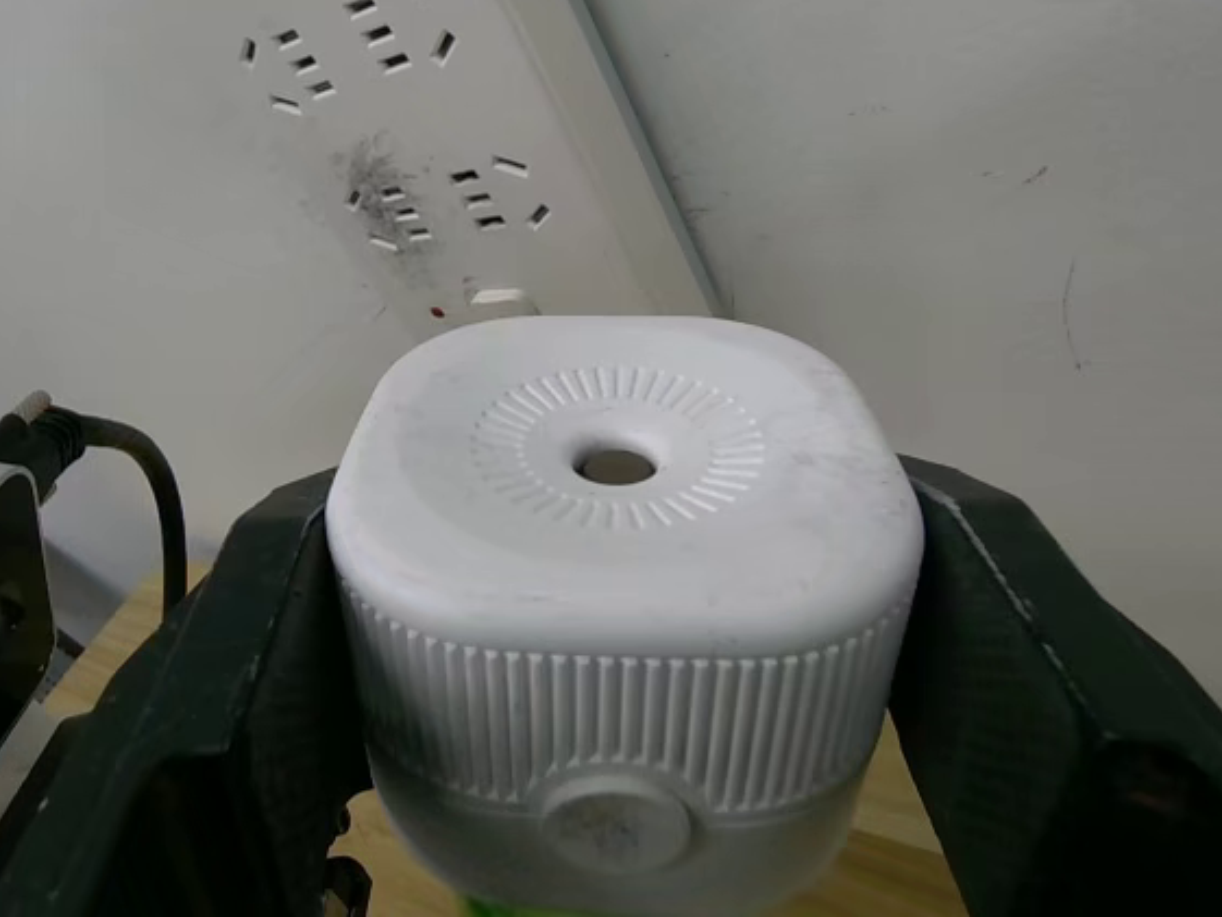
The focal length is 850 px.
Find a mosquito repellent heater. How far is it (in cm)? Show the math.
Position in the image: (628, 536)
Endpoints: (349, 617), (905, 617)
Span in the image = 905 - 349 = 556 px
True span: about 4.6 cm
Distance = focal length * true span / span in the image = 850 * 4.6 / 556 = 7.0 cm
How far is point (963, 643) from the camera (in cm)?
7.2
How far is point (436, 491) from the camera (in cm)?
7.7
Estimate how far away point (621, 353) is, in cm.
10.3
